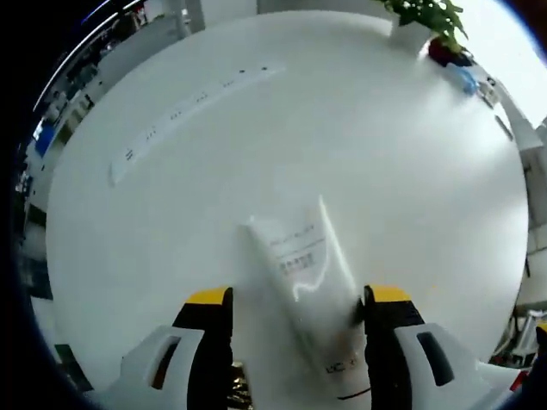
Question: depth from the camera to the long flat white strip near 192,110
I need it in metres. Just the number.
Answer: 0.197

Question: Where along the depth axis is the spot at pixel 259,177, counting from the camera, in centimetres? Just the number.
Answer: 15.4

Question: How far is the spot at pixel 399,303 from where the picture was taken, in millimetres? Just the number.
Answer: 67

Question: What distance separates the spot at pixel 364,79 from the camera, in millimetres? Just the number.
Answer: 205

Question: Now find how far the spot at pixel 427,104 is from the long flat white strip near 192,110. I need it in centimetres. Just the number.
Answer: 36.3

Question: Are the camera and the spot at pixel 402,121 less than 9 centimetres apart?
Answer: no

